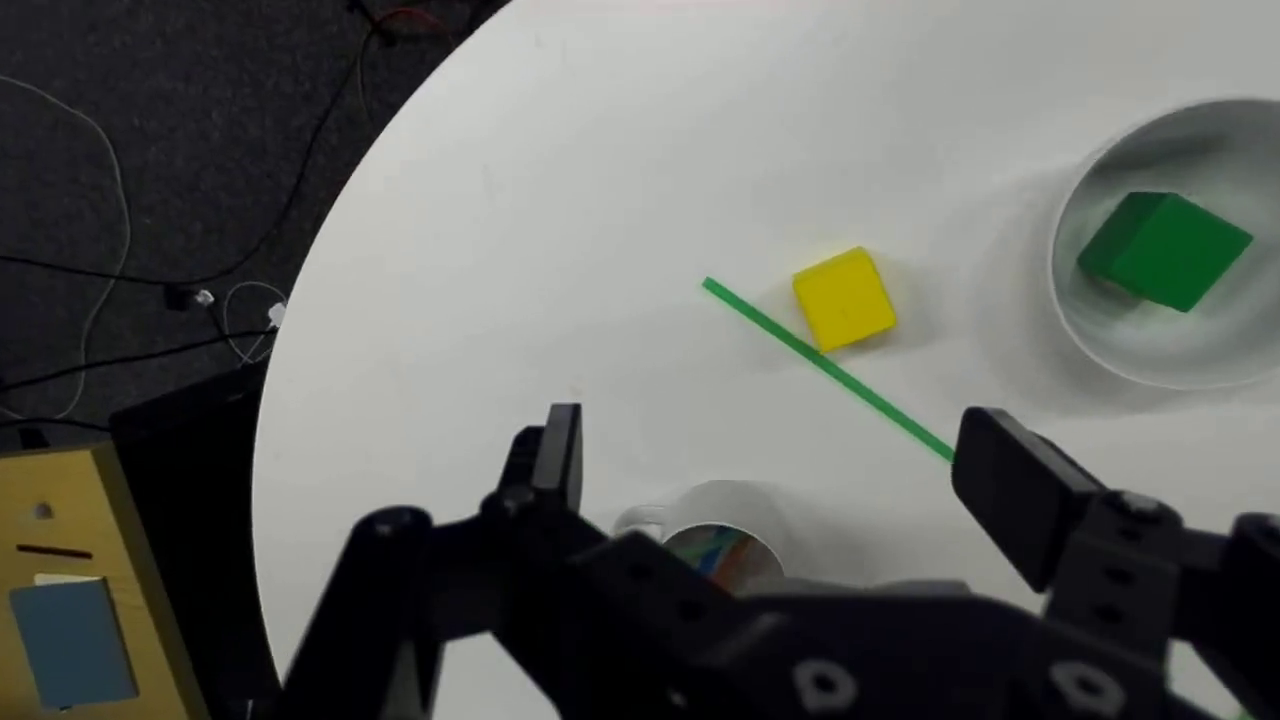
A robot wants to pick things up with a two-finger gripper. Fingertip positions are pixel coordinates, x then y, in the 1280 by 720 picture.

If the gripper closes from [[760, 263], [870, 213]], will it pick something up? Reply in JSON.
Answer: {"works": false, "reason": "misses"}

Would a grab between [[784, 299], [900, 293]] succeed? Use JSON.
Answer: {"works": true}

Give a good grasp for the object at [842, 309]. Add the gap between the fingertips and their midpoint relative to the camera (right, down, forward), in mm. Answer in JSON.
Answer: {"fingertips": [[791, 317], [894, 273]], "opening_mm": 70, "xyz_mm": [128, -44, 474]}

